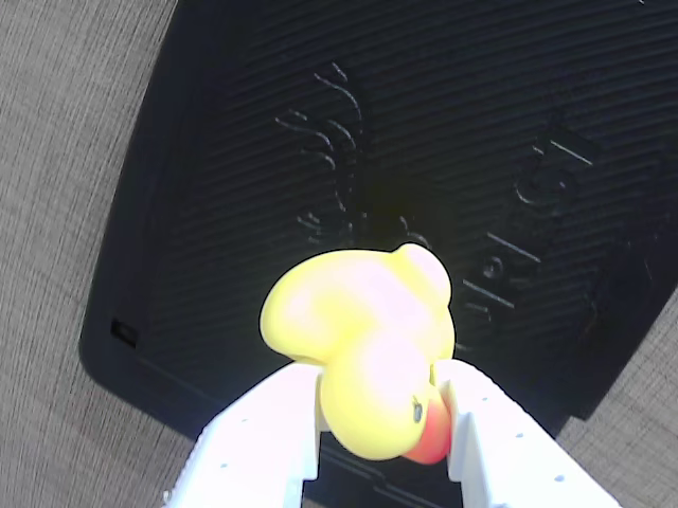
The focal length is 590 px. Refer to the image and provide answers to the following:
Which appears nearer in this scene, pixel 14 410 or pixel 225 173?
pixel 225 173

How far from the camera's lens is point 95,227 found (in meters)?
0.152

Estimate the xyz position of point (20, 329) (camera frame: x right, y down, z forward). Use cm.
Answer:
(-13.3, 2.9, 17.2)

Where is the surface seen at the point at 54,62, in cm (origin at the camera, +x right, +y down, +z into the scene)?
(-9.5, -5.5, 13.5)

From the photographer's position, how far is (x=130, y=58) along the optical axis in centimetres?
13.1

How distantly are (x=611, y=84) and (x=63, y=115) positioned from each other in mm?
145

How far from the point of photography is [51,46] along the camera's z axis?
5.23 inches

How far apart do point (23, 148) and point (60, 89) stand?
0.086ft

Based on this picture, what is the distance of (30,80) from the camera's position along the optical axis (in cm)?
13.8

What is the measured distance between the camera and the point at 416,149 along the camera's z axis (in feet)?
0.401

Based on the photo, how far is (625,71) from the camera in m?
0.108

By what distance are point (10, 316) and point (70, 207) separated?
0.200 feet

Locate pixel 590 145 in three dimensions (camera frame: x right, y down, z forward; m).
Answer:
(0.045, -0.022, 0.115)

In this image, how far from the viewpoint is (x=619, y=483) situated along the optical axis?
0.151 m

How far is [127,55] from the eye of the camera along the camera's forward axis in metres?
0.131

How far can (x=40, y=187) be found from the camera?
151 millimetres

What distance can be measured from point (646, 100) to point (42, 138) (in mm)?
164

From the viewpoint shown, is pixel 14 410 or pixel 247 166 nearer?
pixel 247 166

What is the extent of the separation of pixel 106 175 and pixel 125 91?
0.025m

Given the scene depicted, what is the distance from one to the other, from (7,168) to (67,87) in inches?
1.58

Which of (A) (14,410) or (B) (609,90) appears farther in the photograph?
(A) (14,410)
